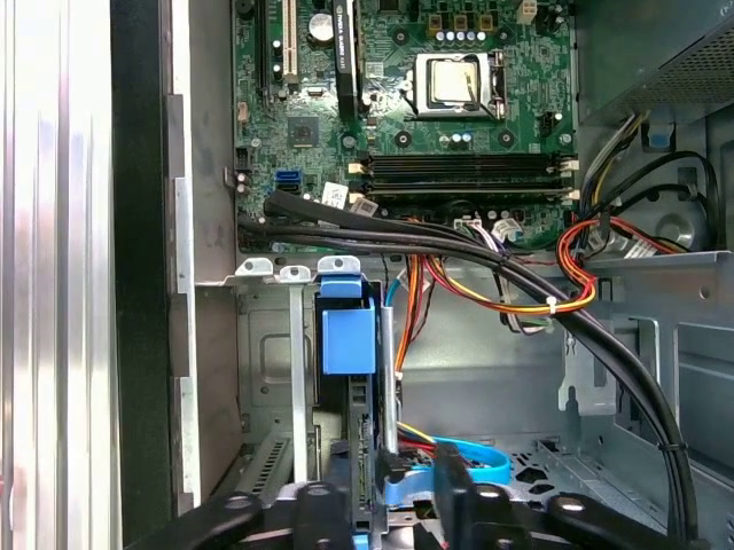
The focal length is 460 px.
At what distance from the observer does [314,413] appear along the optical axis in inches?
7.41

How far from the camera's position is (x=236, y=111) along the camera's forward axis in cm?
32.5

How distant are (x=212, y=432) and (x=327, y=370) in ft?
0.382

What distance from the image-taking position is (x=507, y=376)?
34.5 centimetres

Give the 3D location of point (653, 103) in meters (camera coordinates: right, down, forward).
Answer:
(0.191, -0.119, 0.300)

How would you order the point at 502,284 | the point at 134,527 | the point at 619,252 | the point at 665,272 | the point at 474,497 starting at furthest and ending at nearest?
the point at 619,252 > the point at 502,284 > the point at 665,272 > the point at 134,527 > the point at 474,497

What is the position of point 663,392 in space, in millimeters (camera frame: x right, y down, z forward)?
(143, 54, 217)

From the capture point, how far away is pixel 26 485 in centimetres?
33.9

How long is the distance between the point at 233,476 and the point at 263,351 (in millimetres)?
90

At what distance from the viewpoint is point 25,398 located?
338 millimetres

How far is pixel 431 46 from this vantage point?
328mm

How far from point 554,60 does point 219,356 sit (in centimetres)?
31.7

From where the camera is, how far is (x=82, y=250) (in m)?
0.338

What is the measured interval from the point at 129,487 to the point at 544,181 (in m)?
0.303

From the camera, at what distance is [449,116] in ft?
1.068

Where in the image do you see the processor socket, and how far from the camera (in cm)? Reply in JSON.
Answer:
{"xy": [458, 80], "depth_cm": 32.2}

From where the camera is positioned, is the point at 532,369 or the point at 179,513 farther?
the point at 532,369

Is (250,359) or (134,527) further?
(250,359)
